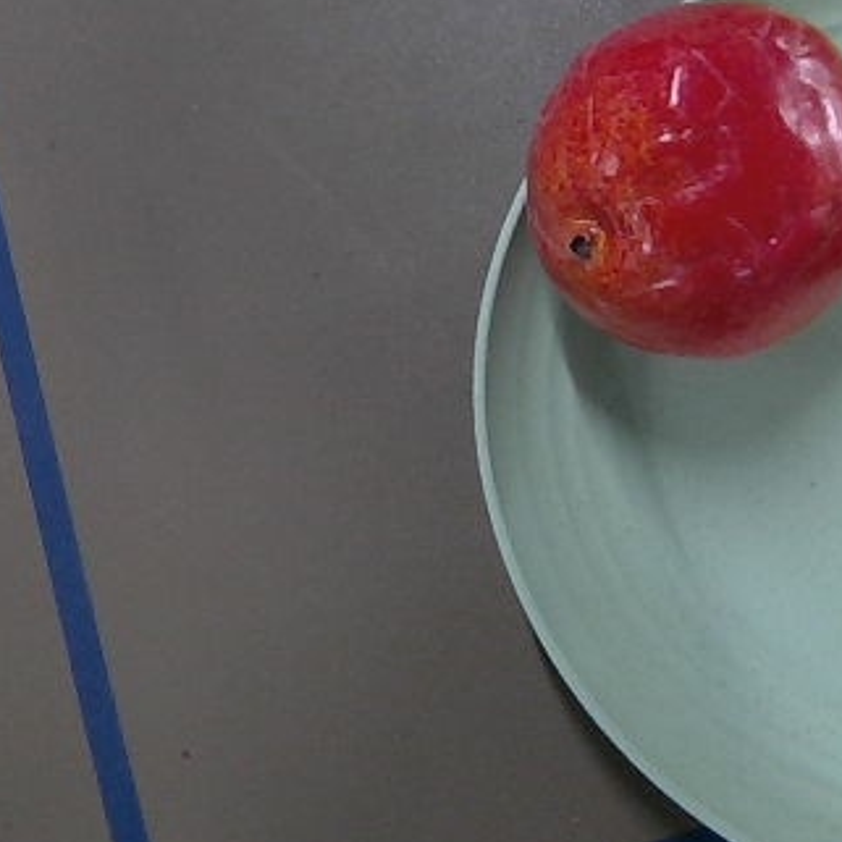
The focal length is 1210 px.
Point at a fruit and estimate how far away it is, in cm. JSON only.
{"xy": [709, 161], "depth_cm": 24.1}
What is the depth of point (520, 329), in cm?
30.0
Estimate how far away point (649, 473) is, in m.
0.301
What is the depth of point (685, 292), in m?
0.246
